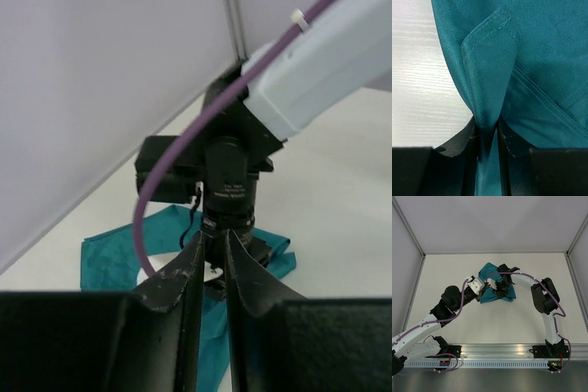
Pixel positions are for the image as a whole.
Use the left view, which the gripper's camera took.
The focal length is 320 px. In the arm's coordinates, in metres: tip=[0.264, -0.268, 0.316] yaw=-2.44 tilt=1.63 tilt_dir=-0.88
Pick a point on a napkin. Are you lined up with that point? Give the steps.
Napkin: at (113, 253)
Spot straight below the gripper: (281, 389)
Error right in the picture: about -0.253 m
Error up in the picture: about 0.214 m
Picture right, in the arm's axes = (cos(yaw), sin(yaw)) = (cos(-2.44), sin(-2.44)) = (-0.764, -0.645)
Picture up, in the arm's axes = (-sin(yaw), cos(yaw)) = (0.645, -0.764)
Move = error right * picture right + error up * picture up = -0.253 * (-0.764, -0.645) + 0.214 * (0.645, -0.764) = (0.331, 0.000) m
New position = tip + move = (0.264, -0.268) + (0.331, 0.000) = (0.595, -0.268) m
Length of the move = sqrt(0.331^2 + 0.000^2) = 0.331 m
Lined up (within 0.02 m)? 0.331 >= 0.02, so no
